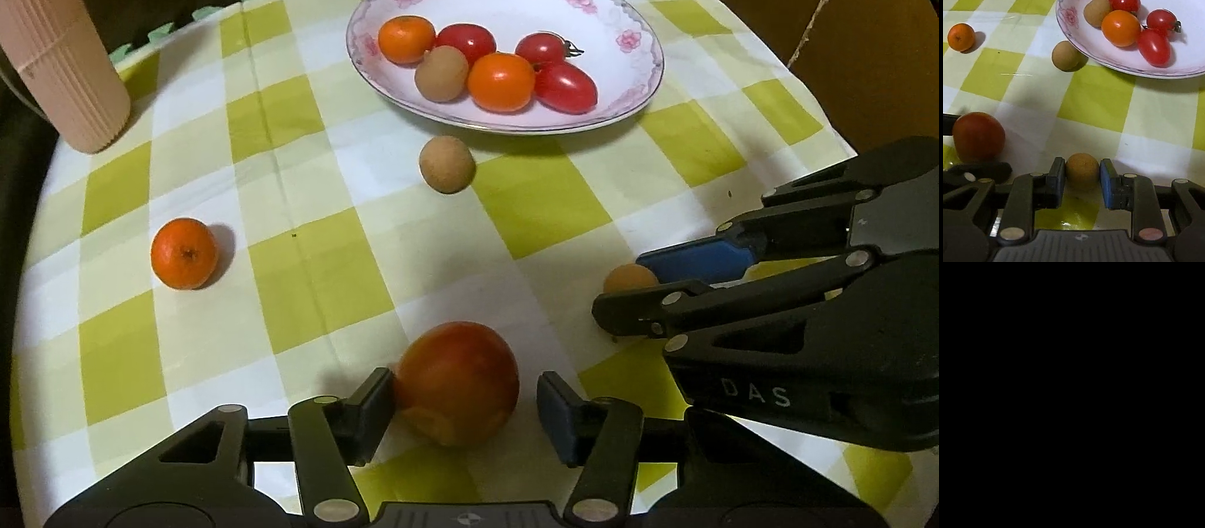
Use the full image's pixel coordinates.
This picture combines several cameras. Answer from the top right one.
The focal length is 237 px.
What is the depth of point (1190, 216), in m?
0.063
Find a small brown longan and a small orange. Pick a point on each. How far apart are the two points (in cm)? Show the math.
Small brown longan: pixel (1081, 170), depth ≈ 13.5 cm
Small orange: pixel (961, 38), depth ≈ 22.5 cm
Gap across the image ≈ 17.2 cm
Depth gap = 22.5 - 13.5 = 9.0 cm
Distance = sqrt(gap across the image^2 + depth gap^2) = sqrt(17.2^2 + 9.0^2) = 19.4 cm
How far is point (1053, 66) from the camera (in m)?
0.217
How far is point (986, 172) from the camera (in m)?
0.145
